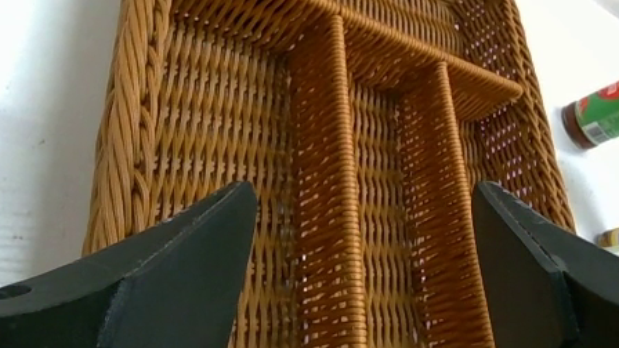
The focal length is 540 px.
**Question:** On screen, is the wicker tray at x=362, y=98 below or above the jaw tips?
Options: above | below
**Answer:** above

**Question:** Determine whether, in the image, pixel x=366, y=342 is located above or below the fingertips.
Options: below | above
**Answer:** below

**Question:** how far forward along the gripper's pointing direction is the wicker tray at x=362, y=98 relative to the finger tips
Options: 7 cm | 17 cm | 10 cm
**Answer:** 17 cm

